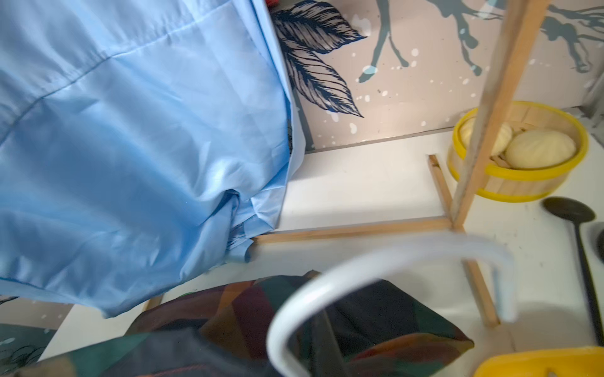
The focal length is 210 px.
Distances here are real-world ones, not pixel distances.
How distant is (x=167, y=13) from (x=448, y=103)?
1.752ft

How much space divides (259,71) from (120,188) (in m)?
0.227

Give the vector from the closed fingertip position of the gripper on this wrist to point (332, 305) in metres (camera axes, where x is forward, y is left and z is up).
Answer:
(0.075, -0.023, -0.039)

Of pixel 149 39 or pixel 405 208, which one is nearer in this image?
pixel 149 39

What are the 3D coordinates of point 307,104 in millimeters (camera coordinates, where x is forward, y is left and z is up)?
(530, -11, 191)

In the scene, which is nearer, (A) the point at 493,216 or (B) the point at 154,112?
(B) the point at 154,112

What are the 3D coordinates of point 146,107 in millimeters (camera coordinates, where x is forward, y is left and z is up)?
(233, 173, 81)

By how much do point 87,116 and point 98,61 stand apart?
0.055 meters

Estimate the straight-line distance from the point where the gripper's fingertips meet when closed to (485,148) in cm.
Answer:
23.9

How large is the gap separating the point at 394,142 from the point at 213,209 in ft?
1.387

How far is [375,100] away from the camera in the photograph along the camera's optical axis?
50.0 centimetres

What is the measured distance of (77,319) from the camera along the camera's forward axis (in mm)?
505

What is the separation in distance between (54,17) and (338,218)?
0.421m

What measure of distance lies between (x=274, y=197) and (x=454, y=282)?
348mm

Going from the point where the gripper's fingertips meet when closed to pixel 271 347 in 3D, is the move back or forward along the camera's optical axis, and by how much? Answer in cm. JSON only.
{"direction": "back", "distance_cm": 2.8}

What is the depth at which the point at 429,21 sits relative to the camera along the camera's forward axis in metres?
0.383

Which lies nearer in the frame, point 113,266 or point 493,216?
point 113,266

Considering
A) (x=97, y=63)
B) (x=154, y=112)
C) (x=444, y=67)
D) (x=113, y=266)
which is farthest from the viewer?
(x=444, y=67)

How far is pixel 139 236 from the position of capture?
301 mm

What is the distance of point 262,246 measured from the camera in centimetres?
45.0

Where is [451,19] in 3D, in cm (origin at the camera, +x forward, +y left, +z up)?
(37.7, -26.6, 27.8)

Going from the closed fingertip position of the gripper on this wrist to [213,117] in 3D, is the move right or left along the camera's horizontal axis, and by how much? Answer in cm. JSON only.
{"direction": "left", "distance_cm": 11.2}

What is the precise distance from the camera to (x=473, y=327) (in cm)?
27.6

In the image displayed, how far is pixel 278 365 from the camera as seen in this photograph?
2.44 inches

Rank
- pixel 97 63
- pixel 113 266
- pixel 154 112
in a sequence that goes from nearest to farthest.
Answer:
pixel 97 63
pixel 154 112
pixel 113 266

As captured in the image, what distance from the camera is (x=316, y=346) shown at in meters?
0.068

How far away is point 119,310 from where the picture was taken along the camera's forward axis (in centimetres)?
27.0
